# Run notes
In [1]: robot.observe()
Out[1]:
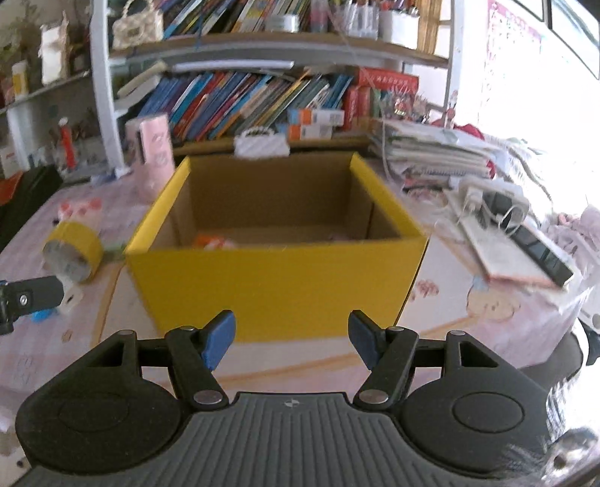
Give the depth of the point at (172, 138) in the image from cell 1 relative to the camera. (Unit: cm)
about 66.4 cm
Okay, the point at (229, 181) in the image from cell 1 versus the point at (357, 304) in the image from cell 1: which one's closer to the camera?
the point at (357, 304) in the image from cell 1
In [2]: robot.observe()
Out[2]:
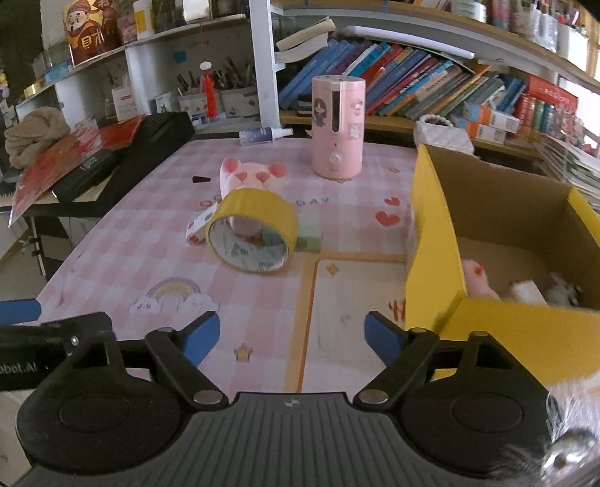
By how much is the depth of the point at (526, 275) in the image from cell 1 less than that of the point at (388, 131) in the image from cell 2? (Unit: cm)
25.7 cm
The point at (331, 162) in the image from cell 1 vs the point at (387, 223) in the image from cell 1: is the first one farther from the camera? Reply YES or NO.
YES
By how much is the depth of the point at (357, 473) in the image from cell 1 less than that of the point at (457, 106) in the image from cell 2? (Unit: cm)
52.0 cm
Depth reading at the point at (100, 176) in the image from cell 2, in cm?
about 47.2 cm
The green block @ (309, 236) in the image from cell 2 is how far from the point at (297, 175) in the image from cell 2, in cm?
about 18.2 cm
